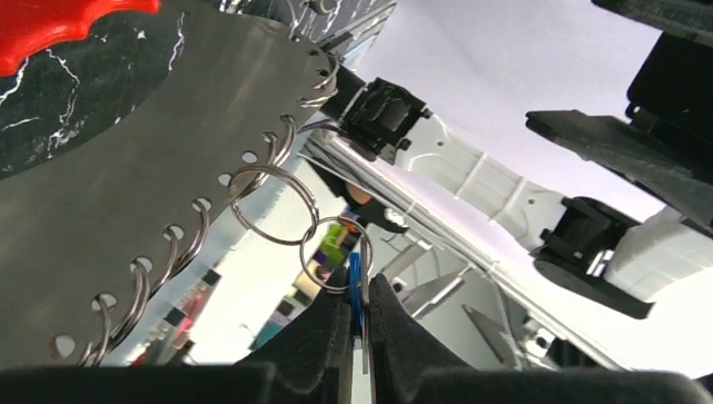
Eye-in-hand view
Of the blue-headed key at (354, 278) and pixel (520, 158), the camera is farther from pixel (520, 158).
Between pixel (441, 67) and pixel (419, 225), the one that comes first in depth is pixel (441, 67).
For pixel (516, 135) versus pixel (274, 383), the deeper object is pixel (516, 135).
Pixel (624, 171) is at a depth of 16.3 cm.
